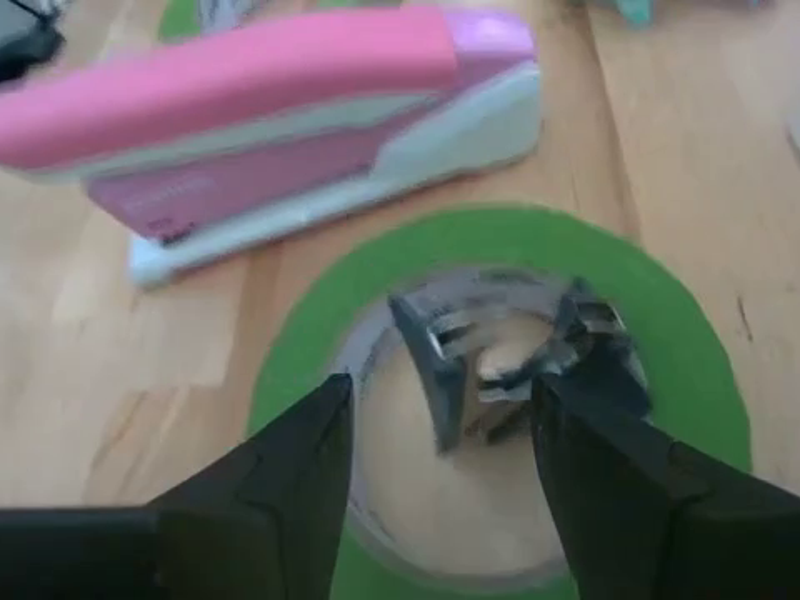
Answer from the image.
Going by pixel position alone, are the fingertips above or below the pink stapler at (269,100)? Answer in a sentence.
The fingertips appear below the pink stapler at (269,100) in the image.
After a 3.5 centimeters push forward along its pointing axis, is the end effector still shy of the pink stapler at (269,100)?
Yes
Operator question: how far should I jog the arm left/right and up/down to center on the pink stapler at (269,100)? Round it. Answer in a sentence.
The move is 5 centimeters left and 6 centimeters up.
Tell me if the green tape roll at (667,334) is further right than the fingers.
Yes
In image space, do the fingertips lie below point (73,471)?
No.
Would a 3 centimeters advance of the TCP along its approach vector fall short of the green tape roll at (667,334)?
No
